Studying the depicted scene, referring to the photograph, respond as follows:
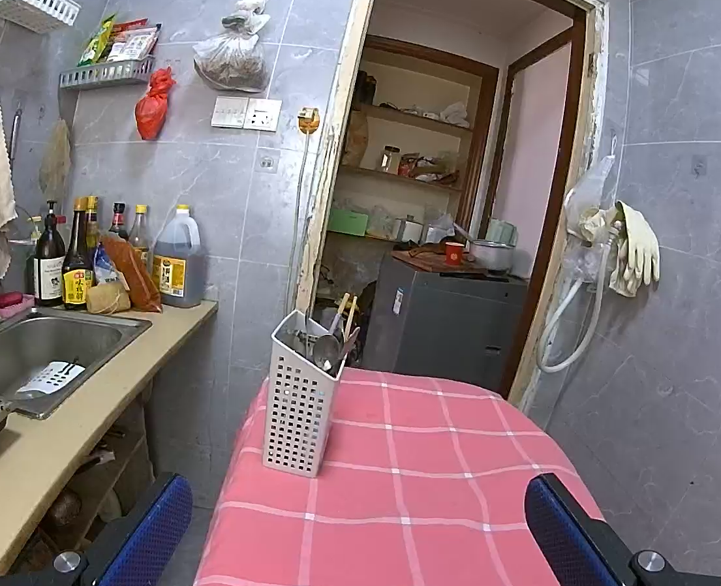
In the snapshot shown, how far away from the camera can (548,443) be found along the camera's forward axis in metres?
0.573

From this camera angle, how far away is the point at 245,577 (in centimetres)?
26.2

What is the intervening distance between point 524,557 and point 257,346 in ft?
2.860

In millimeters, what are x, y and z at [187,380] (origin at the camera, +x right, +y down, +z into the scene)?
(-499, 237, 1064)

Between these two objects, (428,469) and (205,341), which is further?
(205,341)

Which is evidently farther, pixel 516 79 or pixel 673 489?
pixel 516 79

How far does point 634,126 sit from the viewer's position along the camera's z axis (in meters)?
0.927

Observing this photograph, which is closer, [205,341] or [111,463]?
[111,463]

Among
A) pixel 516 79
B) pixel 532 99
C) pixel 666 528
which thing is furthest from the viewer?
pixel 516 79

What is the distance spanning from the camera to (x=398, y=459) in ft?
1.655

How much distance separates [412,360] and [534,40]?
1.755 metres

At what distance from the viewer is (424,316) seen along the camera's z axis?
1.449 m

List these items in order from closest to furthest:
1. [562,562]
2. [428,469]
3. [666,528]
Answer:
[562,562] < [428,469] < [666,528]

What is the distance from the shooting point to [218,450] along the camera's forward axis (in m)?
1.123

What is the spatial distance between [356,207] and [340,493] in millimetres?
1925

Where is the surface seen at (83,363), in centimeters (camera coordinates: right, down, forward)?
(-61.0, 12.9, 72.3)

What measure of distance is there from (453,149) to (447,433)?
2.105 metres

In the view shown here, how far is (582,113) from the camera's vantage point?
3.326 ft

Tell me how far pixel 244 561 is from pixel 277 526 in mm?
61

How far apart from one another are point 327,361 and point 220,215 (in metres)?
0.676

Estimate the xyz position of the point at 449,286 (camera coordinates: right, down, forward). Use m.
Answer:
(0.321, -0.027, 1.441)

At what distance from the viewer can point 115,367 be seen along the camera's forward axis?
1.882ft

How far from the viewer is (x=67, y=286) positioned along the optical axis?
0.750m
